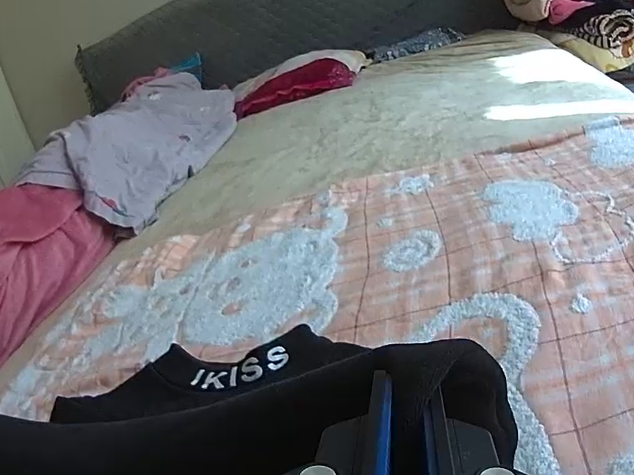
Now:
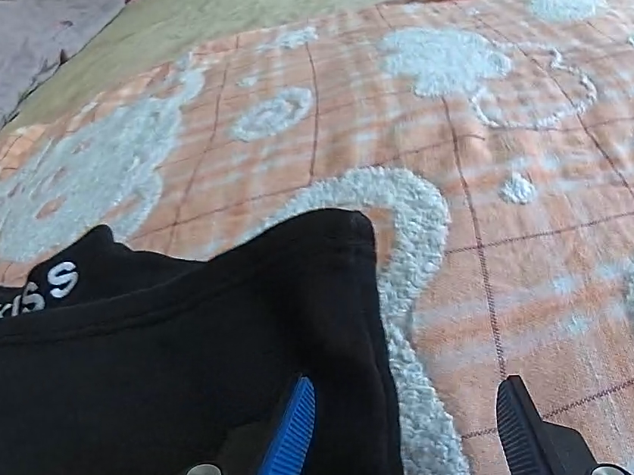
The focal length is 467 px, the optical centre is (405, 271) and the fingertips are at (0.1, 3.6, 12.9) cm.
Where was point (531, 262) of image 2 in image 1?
[587, 347]
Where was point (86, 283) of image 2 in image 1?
[295, 361]
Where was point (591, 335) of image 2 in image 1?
[618, 384]
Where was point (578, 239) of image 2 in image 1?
[615, 332]
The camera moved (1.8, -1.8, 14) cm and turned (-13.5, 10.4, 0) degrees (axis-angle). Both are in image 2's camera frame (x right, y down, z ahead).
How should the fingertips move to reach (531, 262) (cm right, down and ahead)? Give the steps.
In image 1: (587, 347)
Lens distortion: too large to triangulate
Depth: about 18.2 cm
Right of the camera = (x - centre x) * depth / focal length = (531 - 405) * 18.2 / 467 = 4.9 cm
Down from the camera = (y - centre y) * depth / focal length = (262 - 271) * 18.2 / 467 = -0.4 cm
From the fingertips = (right, down, depth) - fingertips = (4.9, -0.4, 18.2) - (0.1, 3.6, 12.9) = (4.8, -4.0, 5.3) cm
Between the fingers? no
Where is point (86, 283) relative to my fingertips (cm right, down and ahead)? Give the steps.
In image 1: (295, 361)
Lens distortion: too large to triangulate
Depth: about 19.6 cm
Right of the camera: about -16.2 cm
Down from the camera: about 0.6 cm
From the fingertips = (right, down, depth) - fingertips = (-16.2, 0.6, 19.6) - (0.1, 3.6, 12.9) = (-16.3, -3.0, 6.7) cm
Between the fingers? no
